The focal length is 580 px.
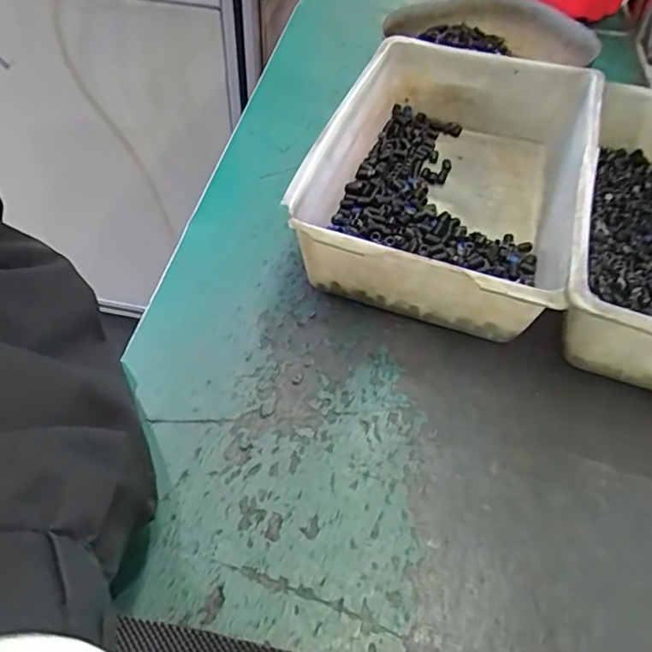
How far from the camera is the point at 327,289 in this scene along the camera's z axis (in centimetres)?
30.4

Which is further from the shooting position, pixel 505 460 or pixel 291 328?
pixel 291 328

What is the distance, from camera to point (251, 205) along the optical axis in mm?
361

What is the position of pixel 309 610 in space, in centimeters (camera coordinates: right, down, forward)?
(-0.6, 10.5, 21.3)

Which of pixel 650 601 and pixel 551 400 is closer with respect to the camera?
pixel 650 601

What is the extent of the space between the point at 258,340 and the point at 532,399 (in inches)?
5.29

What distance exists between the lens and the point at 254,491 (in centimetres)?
24.0

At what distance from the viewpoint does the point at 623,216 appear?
1.052ft

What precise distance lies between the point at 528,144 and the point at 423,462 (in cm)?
24.4

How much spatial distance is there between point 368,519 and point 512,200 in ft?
0.724

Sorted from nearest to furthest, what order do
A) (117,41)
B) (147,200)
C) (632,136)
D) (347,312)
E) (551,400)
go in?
(551,400)
(347,312)
(632,136)
(117,41)
(147,200)

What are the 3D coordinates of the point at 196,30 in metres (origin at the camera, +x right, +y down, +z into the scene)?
(-0.151, -0.344, 0.674)

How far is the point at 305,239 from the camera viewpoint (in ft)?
0.886

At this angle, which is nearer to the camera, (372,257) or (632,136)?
(372,257)

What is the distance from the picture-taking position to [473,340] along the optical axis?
0.951ft

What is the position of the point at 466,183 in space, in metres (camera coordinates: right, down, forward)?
(0.090, -0.091, 0.369)

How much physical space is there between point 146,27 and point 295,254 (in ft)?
1.707

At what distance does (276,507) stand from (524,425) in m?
0.117

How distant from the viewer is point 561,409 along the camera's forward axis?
26.7 cm

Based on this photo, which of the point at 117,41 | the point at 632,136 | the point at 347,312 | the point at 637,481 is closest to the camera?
the point at 637,481

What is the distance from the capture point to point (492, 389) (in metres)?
0.275

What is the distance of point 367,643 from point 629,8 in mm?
544

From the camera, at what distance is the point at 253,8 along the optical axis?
631 mm
